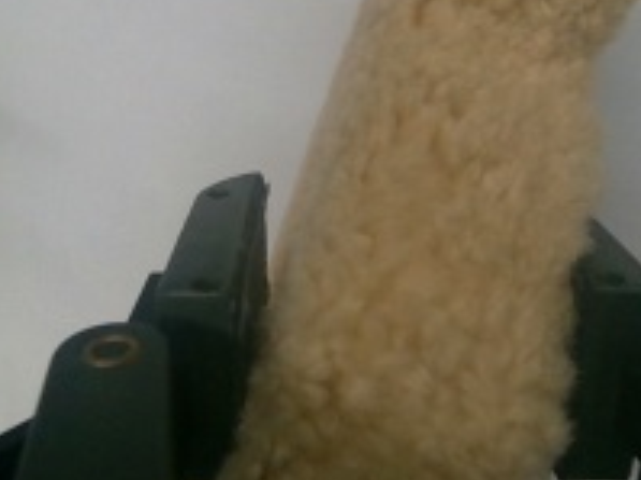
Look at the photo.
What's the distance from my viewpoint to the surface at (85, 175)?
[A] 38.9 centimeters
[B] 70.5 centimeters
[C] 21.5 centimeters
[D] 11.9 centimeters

C

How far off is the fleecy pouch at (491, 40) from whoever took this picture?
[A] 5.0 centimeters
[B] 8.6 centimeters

B

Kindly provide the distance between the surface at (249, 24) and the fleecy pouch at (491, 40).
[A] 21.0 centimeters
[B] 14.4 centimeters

B

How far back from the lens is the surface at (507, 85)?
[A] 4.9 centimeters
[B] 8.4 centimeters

B

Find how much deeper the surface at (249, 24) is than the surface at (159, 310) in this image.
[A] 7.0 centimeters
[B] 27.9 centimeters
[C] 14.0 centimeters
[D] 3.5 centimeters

C

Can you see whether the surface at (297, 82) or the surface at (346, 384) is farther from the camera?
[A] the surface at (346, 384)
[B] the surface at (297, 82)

B

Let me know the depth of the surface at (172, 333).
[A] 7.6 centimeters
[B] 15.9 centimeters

A

